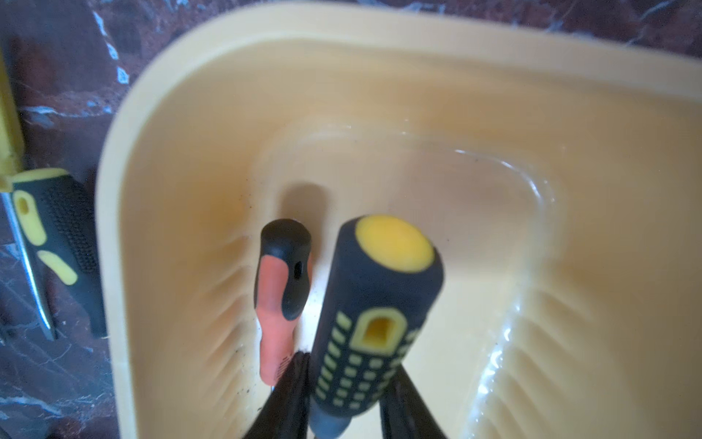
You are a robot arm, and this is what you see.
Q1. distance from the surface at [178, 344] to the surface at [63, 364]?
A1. 152 millimeters

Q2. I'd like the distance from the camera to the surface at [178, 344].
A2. 89 millimeters

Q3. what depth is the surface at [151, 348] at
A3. 77 millimeters

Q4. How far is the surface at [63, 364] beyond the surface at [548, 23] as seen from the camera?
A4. 65 millimeters

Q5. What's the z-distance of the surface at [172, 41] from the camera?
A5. 108 millimeters

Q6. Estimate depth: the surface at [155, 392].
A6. 81 millimeters

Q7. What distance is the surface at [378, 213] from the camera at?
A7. 116 millimeters

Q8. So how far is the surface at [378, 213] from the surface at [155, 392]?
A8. 103 millimeters

